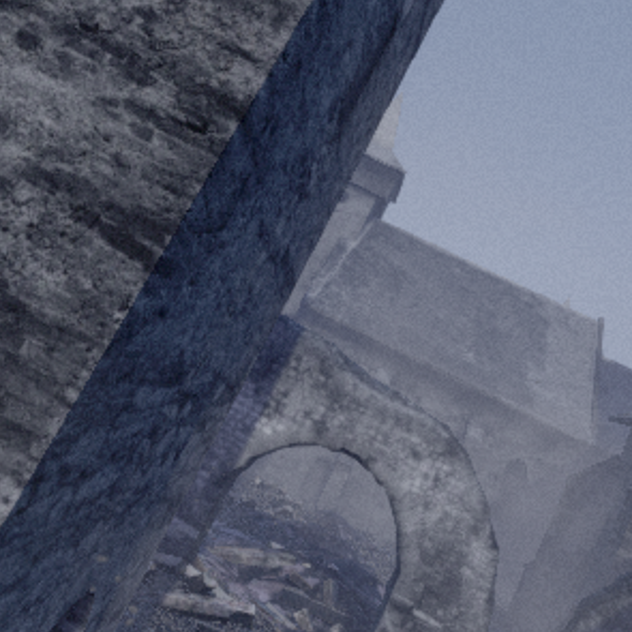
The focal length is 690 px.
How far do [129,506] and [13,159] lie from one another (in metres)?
2.11

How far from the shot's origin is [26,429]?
90.2 inches

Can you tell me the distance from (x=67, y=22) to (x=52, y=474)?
1605 mm

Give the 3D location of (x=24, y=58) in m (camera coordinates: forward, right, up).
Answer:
(2.46, -1.06, 0.95)

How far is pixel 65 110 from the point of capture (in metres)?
2.43

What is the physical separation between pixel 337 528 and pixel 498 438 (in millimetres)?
9163

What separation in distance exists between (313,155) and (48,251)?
1.92m

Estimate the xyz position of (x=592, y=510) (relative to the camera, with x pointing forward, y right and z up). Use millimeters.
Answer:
(20433, 8112, -5537)

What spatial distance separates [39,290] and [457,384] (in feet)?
91.5

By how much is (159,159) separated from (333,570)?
44.8 ft

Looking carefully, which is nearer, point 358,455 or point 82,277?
point 82,277

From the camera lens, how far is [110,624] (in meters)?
5.18

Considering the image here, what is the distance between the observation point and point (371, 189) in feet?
108

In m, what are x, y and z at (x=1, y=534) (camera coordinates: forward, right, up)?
(2.29, -0.96, -0.65)

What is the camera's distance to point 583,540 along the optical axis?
66.6 ft

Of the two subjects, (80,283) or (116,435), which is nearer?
(80,283)

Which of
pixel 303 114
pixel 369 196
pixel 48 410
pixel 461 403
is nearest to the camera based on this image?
pixel 48 410

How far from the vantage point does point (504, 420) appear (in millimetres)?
28954

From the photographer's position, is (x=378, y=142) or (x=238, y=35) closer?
(x=238, y=35)

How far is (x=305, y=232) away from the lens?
495 cm

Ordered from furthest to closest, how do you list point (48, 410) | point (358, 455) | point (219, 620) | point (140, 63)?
point (358, 455) → point (219, 620) → point (140, 63) → point (48, 410)

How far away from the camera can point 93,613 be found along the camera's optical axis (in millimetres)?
4377

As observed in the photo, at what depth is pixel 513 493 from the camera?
2888 cm
